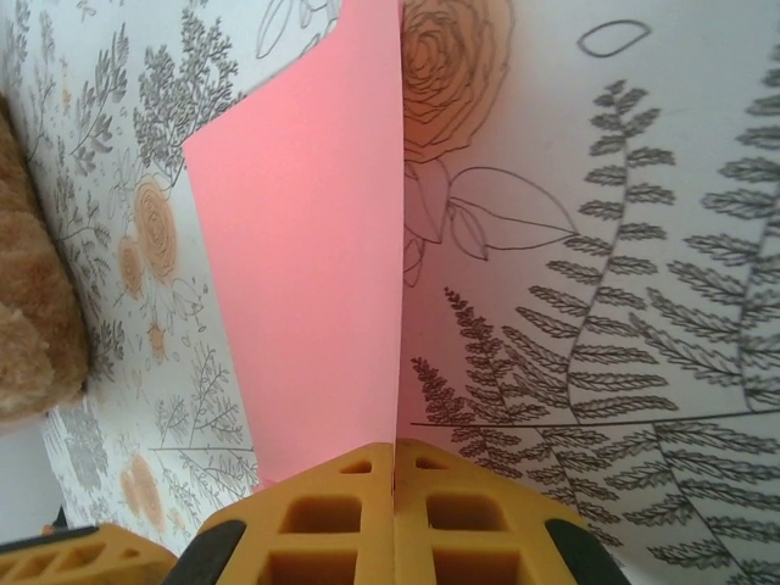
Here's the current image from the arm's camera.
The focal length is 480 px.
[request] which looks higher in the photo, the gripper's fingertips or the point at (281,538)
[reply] The gripper's fingertips.
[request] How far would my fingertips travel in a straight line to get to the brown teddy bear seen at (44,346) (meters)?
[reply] 0.237 m.
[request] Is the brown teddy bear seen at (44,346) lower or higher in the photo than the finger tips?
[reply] Higher.
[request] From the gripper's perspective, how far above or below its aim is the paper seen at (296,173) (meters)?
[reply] 0.045 m up.
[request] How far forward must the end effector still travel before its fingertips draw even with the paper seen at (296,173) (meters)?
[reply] 0.053 m.
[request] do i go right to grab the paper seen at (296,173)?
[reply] No.
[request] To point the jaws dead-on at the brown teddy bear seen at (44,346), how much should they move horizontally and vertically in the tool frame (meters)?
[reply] 0.181 m left and 0.063 m down.
